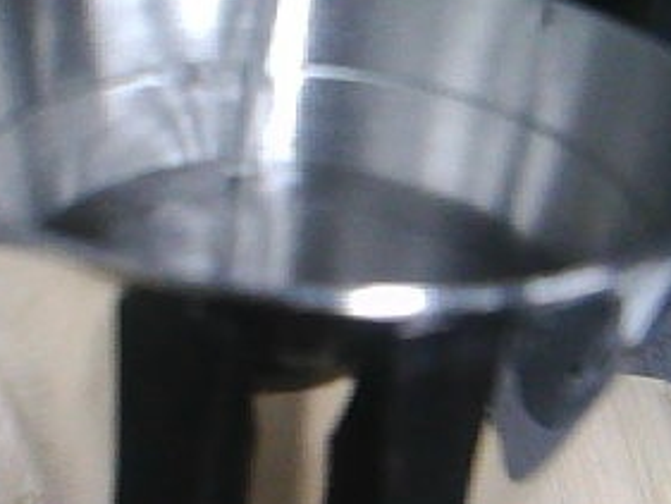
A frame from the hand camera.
Input: If you measured straight from the jigger at column 44, row 333 to the thin stream at column 287, row 15 with a ruler, what would you get, in centimeters? A rough figure will do.
Output: Around 5 cm, point to point.
Input: Guess how far the thin stream at column 287, row 15 is from the lens. Use centimeters. A rough figure will do.
Output: Approximately 9 cm.
Input: Pixel column 512, row 464 is it farther from camera than pixel column 354, row 285?
Output: no
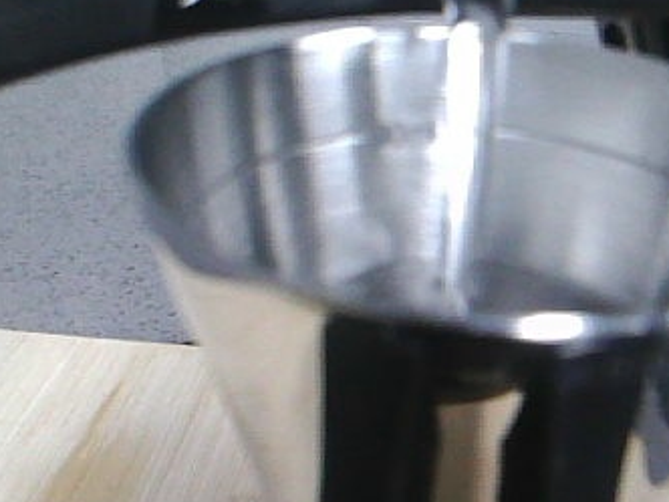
Input: If you measured straight from pixel column 293, row 198 to the jigger at column 482, row 230 with a ruler, what would you get, in centimeters? A rough figure will do.
Output: Around 2 cm, point to point.
Input: Guess how far the jigger at column 482, row 230 is from the lens. Use centimeters. A rough figure will do.
Output: Approximately 10 cm.
Input: Pixel column 113, row 33 is it farther from camera than pixel column 285, row 424?
Output: yes
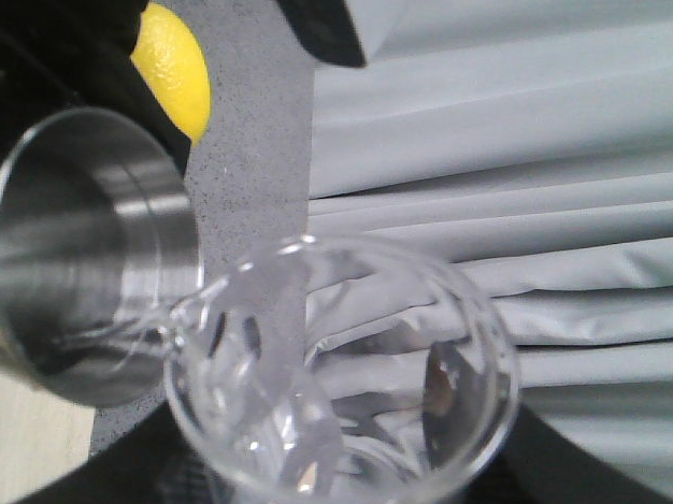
Input: If you measured straight from pixel column 83, row 36 to pixel column 313, row 104 with a ruler, what would you get, in centimeters? A rough figure will do.
Output: Around 59 cm, point to point.
Input: Guess how far pixel column 313, row 104 is from the lens. Use centimeters. A rough figure will do.
Output: Approximately 69 cm.
Input: Pixel column 363, row 71 is it farther from camera than pixel column 391, row 236?
Output: yes
